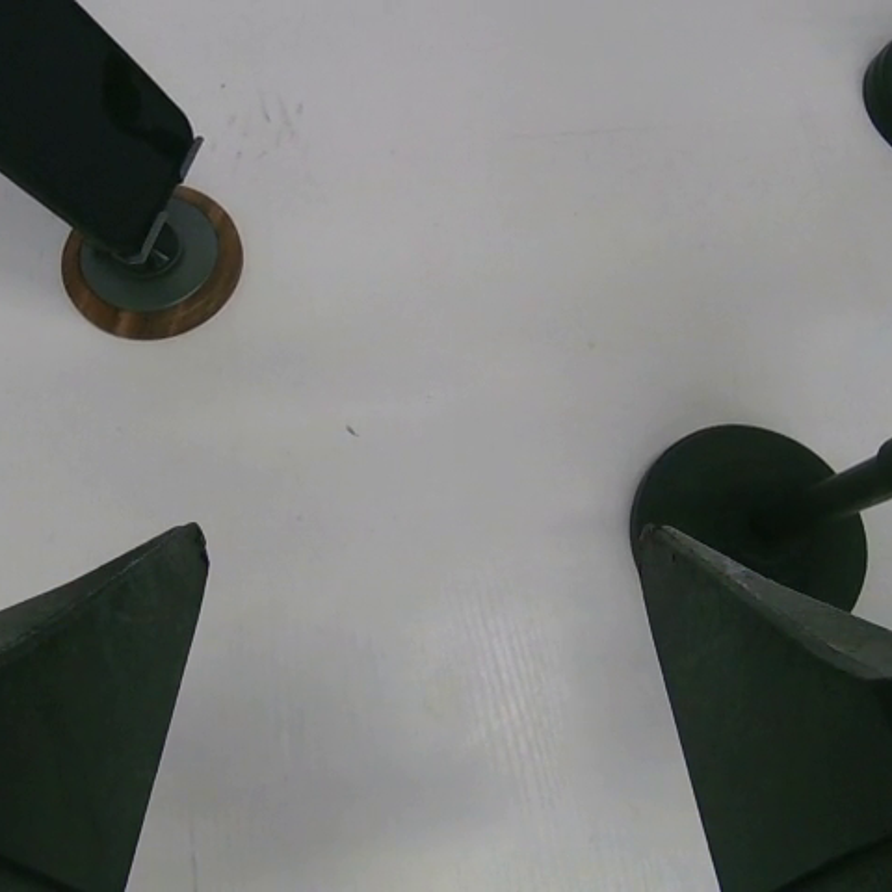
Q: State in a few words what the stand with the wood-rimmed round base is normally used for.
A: Holding up a phone
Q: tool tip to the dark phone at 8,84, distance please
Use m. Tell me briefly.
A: My estimate: 0.25 metres.
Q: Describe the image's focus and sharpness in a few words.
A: Slightly soft and a bit grainy
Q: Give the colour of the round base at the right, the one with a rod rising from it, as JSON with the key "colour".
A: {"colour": "black"}
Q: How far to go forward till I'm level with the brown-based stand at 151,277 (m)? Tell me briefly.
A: 0.23 metres forward.
